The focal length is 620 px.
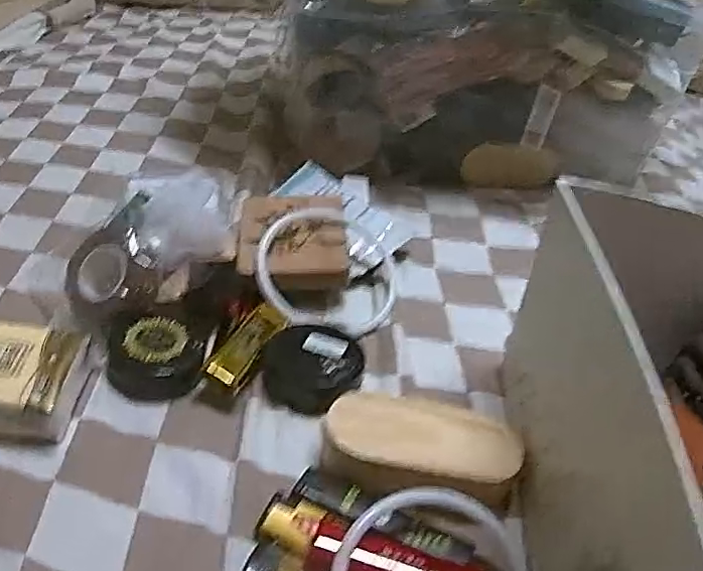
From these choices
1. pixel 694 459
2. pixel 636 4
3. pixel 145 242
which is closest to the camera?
pixel 694 459

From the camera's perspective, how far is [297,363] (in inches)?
11.56

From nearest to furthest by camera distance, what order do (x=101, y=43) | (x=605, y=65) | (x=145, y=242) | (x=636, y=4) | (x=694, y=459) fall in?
(x=694, y=459), (x=145, y=242), (x=636, y=4), (x=605, y=65), (x=101, y=43)

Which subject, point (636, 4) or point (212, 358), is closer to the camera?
point (212, 358)

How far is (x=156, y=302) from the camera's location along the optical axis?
0.315 m

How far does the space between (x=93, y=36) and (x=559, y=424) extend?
2.439 ft

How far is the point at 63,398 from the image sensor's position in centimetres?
24.7

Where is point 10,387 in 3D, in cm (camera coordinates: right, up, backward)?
(-14.6, -3.6, -23.5)

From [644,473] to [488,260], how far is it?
0.279 metres

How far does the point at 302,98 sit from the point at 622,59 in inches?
10.09

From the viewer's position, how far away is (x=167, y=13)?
0.817 meters

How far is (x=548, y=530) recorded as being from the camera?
0.215m

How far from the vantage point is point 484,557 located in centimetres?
22.9

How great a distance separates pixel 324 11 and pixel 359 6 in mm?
23

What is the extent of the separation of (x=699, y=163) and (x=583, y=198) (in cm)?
49.7

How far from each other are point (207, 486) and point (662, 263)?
0.237 metres

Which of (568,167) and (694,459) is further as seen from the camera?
(568,167)

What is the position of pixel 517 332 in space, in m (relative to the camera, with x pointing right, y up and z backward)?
(0.084, -0.022, -0.308)

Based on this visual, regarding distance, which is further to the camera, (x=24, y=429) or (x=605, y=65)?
(x=605, y=65)

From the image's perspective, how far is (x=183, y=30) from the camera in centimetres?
75.3

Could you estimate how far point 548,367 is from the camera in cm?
25.1

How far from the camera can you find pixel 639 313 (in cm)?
29.4

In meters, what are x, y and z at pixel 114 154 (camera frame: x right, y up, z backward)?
(-0.189, 0.115, -0.475)
